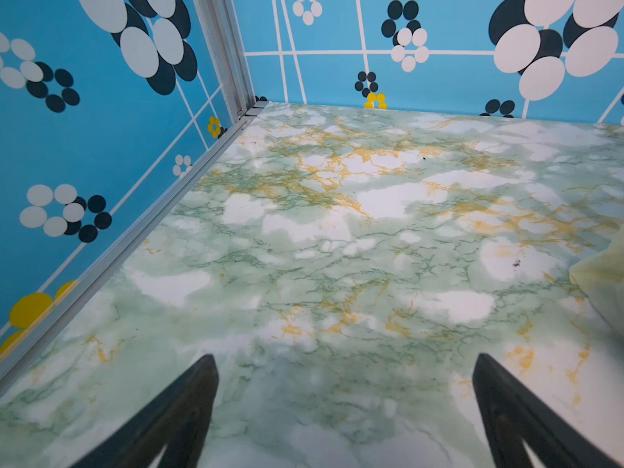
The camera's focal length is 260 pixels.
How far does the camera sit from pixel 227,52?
Around 415 millimetres.
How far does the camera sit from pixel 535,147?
Around 284 millimetres.
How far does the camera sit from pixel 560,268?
Around 184 millimetres.
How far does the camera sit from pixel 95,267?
Around 303 millimetres.
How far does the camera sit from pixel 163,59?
Around 344 millimetres.
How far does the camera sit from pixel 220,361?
Around 180 millimetres.
